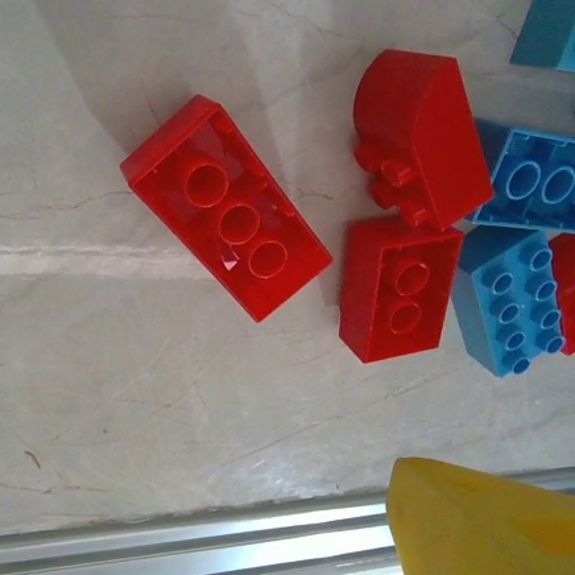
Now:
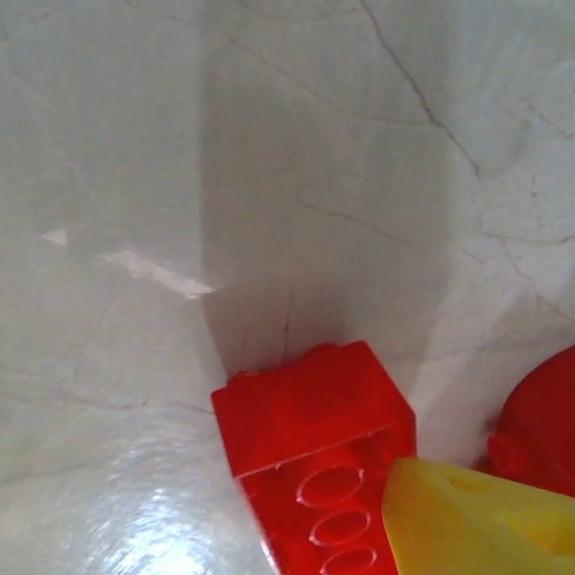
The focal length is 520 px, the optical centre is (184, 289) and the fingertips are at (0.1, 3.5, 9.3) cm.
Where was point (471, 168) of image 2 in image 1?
out of view
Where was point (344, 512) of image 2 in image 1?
[229, 206]
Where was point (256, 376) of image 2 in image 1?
[143, 144]
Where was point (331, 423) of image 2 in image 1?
[177, 133]
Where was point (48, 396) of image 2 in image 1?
[26, 209]
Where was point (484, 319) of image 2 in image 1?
[290, 60]
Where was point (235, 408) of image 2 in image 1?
[131, 162]
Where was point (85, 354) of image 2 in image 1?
[35, 170]
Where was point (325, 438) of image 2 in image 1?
[174, 141]
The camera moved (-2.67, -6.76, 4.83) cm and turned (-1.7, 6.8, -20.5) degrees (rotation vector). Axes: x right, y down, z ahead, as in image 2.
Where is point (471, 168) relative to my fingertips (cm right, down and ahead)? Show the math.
Match in image 1: out of view, so can't triangulate
Depth by eye: about 8.7 cm
Right of the camera = (x - centre x) * depth / focal length = (471 - 184) * 8.7 / 520 = 4.8 cm
Down from the camera = (y - centre y) * depth / focal length = (168 - 289) * 8.7 / 520 = -2.0 cm
From the fingertips = (right, down, depth) - fingertips = (4.8, -2.0, 8.7) - (0.1, 3.5, 9.3) = (4.7, -5.5, -0.6) cm
Between the fingers? no
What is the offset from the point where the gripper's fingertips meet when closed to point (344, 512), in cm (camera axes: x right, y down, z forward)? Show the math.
Match in image 1: (229, 206)
Lens distortion: small
With the camera's turn undone = (229, 206) rotated by (1.7, -6.8, 20.5) degrees = (197, 201)
Shift in y = 201 - 512 = -311 px
Pixels from centre = 201 - 289 = -88 px
Depth = (focal length * move down - pixels from centre * move ahead) / shift = (520 * (-6.76) - (-88) * 4.83) / (-311) = (-3515.2 - (-425.04)) / (-311) = -3090.16 / (-311) = 9.9 cm
Right of the camera = (x - centre x) * depth / focal length = (344 - 184) * 9.9 / 520 = 3.0 cm
Down from the camera = (y - centre y) * depth / focal length = (512 - 289) * 9.9 / 520 = 4.2 cm
From the fingertips = (right, down, depth) - fingertips = (3.0, 4.2, 9.9) - (0.1, 3.5, 9.3) = (2.9, 0.7, 0.6) cm
Between the fingers? maybe
